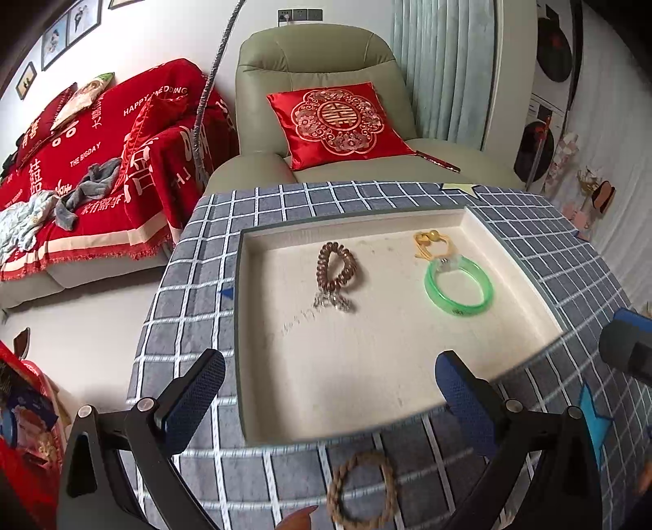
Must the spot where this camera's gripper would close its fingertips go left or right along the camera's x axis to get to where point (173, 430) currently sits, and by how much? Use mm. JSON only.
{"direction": "left", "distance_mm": 50}

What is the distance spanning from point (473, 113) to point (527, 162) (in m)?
0.774

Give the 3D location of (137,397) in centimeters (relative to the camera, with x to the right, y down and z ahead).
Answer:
(-17.0, 10.5, 15.6)

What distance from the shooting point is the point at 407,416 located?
157 millimetres

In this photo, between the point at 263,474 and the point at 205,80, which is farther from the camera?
the point at 205,80

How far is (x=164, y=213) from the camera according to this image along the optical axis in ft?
2.174

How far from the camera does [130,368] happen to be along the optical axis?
2.277 ft

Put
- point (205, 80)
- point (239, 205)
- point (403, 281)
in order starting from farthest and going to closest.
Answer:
point (205, 80) → point (239, 205) → point (403, 281)

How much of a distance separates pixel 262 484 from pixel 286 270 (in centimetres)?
19.9

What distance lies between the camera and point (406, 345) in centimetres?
19.7

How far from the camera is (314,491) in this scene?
123 millimetres

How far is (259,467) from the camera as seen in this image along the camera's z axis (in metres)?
0.134

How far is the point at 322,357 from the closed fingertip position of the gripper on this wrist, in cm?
6.7

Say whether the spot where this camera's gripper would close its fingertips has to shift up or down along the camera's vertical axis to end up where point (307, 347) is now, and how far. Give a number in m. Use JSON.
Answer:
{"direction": "down", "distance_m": 0.021}

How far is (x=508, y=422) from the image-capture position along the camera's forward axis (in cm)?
5.5

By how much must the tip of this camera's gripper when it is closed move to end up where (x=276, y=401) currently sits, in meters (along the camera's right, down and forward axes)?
(-0.039, 0.056, 0.036)

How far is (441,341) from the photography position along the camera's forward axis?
19.8 centimetres

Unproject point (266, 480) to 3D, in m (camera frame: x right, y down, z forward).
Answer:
(-0.043, 0.139, 0.128)

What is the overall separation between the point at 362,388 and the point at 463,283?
0.156 metres

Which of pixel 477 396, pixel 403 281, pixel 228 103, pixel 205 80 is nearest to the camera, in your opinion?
pixel 477 396

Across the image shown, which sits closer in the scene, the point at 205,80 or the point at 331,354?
the point at 331,354

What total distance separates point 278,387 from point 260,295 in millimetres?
94

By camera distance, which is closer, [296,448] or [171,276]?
[296,448]

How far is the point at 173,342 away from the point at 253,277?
0.342 ft

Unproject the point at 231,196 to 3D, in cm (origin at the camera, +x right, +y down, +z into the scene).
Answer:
(-15.9, -13.5, 37.4)

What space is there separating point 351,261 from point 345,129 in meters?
0.651

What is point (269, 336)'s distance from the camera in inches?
8.02
